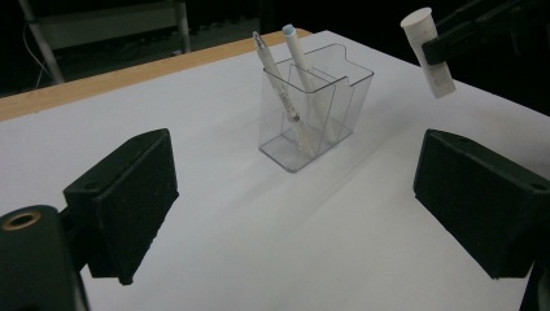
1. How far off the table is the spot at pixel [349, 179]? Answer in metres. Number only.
0.000
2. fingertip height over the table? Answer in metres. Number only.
0.147
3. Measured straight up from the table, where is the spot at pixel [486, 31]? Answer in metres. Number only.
0.159
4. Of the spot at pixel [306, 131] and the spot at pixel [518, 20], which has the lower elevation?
spot at pixel [306, 131]
